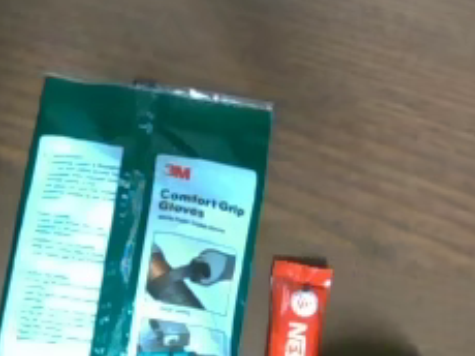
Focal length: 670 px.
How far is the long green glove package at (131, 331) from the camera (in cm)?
36.3
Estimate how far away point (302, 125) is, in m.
0.412
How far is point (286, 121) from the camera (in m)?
0.412
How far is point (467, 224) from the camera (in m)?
0.402
